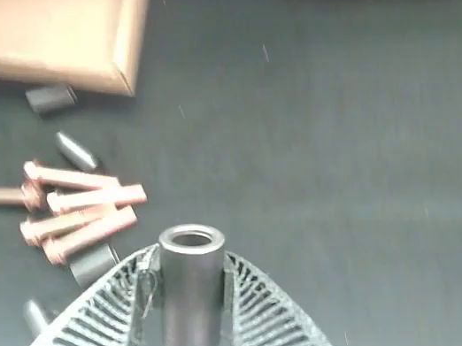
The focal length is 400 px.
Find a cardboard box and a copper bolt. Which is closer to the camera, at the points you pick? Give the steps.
Cardboard box: pixel (79, 39), depth ~ 35.3 cm
Copper bolt: pixel (57, 249), depth ~ 31.5 cm
Comparison: 31.5 < 35.3
Closer to the camera: copper bolt
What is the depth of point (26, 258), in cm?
34.2
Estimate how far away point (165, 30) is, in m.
0.368
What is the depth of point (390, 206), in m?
0.331
